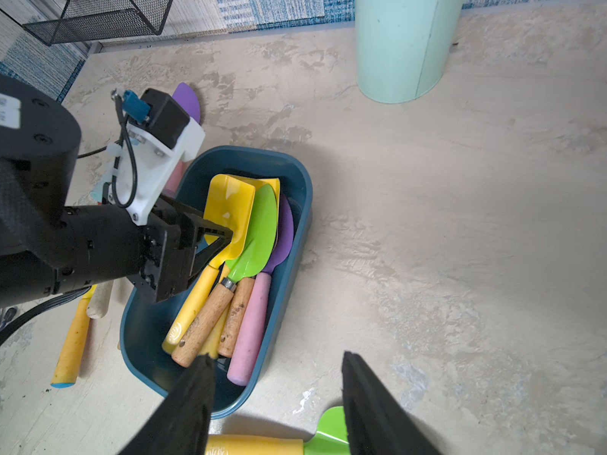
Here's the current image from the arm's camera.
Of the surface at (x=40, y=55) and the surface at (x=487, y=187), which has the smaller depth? surface at (x=487, y=187)
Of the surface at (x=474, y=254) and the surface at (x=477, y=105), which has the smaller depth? surface at (x=474, y=254)
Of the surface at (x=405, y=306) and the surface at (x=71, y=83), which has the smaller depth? surface at (x=405, y=306)
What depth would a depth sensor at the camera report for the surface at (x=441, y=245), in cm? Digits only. 28.2
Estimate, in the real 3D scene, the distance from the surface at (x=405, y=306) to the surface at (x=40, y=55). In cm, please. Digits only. 91.0
